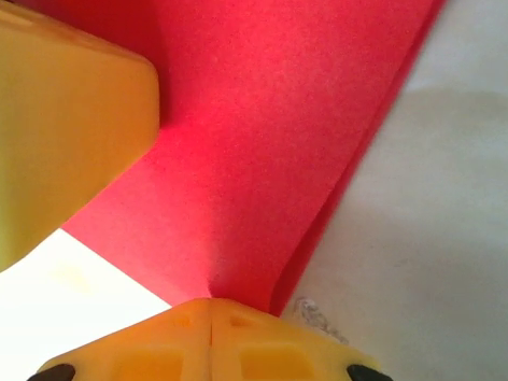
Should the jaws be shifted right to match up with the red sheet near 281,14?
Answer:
yep
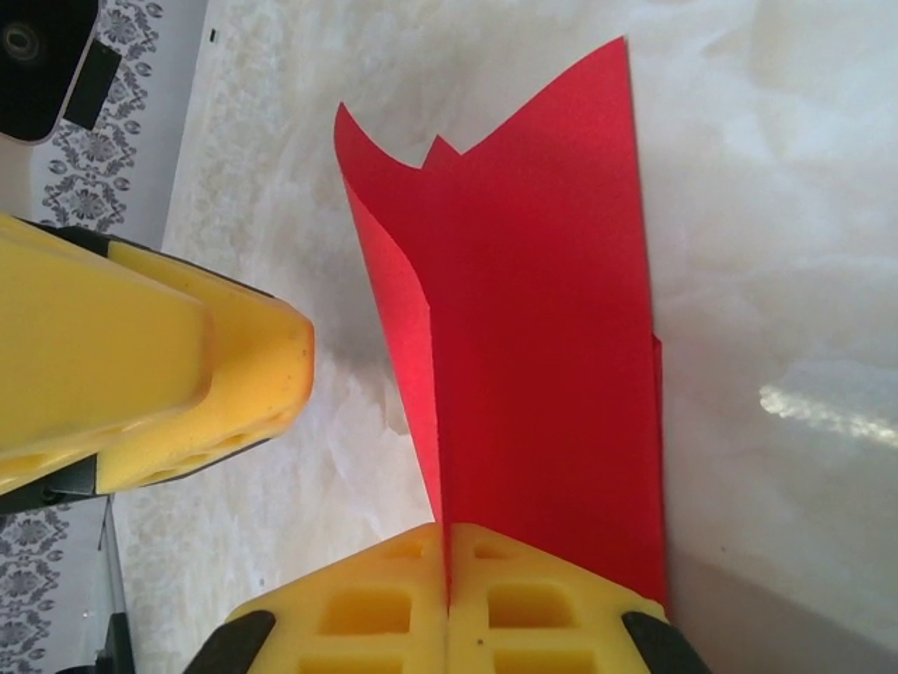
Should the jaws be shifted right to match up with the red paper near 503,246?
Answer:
yep
